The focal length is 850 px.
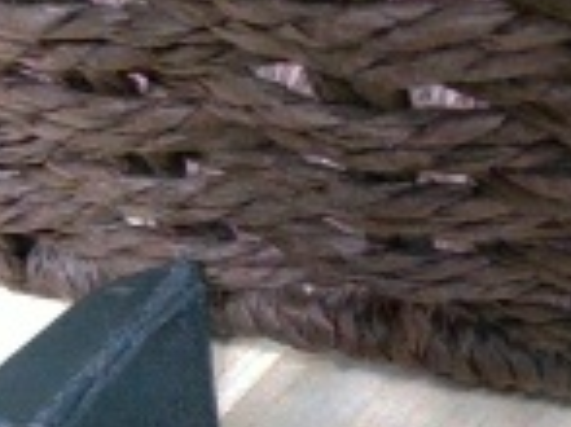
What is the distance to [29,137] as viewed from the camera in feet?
0.291

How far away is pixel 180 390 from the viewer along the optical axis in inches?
3.26

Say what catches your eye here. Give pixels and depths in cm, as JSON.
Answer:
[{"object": "basket wall", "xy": [483, 149], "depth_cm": 6.5}]

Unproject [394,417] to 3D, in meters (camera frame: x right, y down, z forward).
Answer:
(0.013, 0.025, 0.104)

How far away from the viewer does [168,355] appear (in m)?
0.080

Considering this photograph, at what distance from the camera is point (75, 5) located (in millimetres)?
69

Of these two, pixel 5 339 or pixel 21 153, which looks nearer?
pixel 21 153

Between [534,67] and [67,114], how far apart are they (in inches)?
1.75

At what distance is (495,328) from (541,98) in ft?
0.129

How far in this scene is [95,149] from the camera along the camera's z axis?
0.283 ft

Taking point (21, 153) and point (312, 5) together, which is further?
point (21, 153)

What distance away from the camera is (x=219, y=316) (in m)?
0.101

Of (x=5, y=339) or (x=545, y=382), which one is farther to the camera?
(x=5, y=339)

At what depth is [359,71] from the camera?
2.41 inches

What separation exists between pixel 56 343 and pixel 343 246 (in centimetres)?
2.7

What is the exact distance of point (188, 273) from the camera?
0.287ft

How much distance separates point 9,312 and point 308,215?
0.052 m

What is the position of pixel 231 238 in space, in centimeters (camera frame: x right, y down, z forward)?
(-0.5, 0.3, 8.7)
